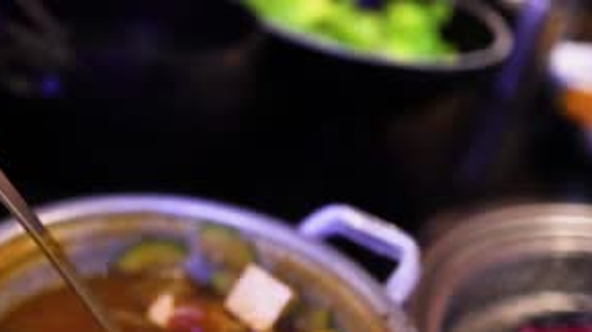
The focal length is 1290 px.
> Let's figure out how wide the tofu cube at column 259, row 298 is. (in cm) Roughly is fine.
Around 2cm, I'd say.
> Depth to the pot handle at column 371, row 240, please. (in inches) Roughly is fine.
The pot handle at column 371, row 240 sits about 15in away.
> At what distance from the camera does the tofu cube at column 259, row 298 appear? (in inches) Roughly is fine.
About 14in from the camera.
